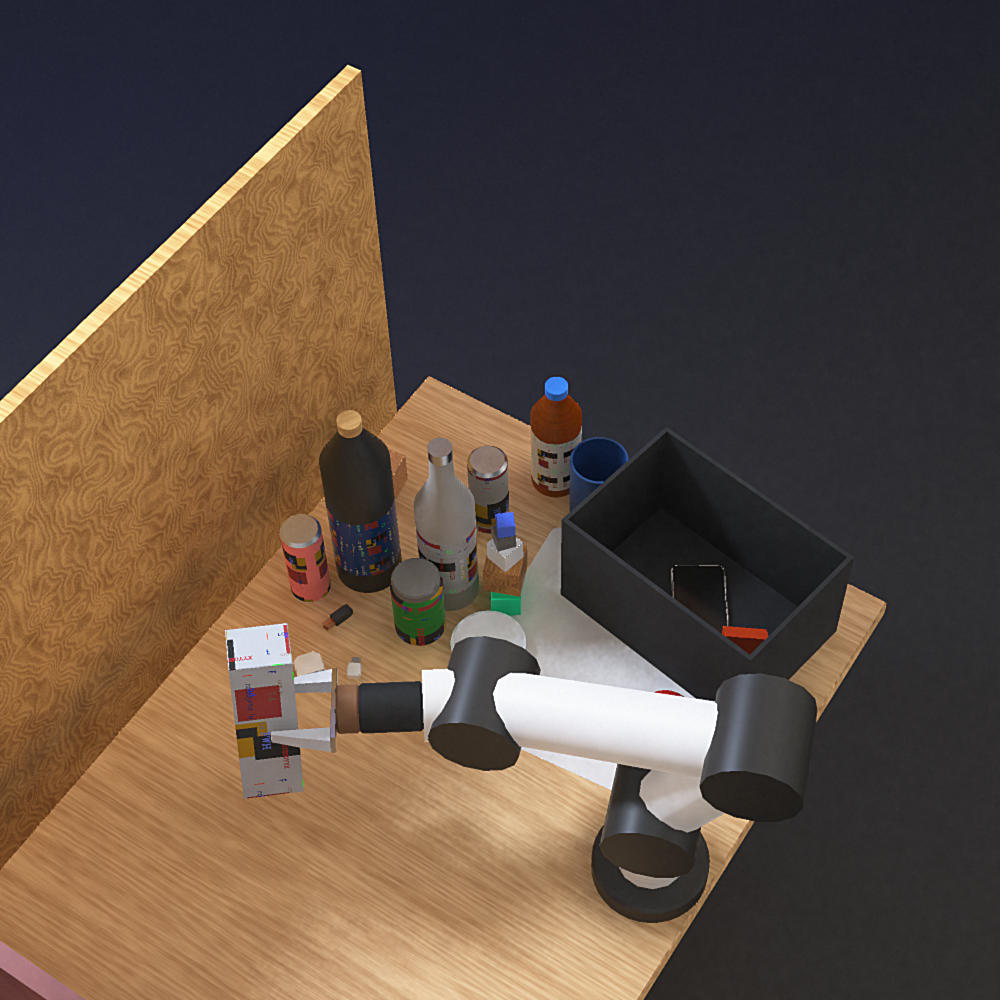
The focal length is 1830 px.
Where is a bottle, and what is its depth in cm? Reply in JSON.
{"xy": [448, 527], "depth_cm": 224.4}
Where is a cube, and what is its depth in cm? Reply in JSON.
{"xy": [505, 525], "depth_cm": 226.8}
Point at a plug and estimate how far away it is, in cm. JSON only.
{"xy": [354, 668], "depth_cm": 233.3}
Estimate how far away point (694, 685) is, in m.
2.289
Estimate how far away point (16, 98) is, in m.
4.035
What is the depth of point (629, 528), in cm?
244.0
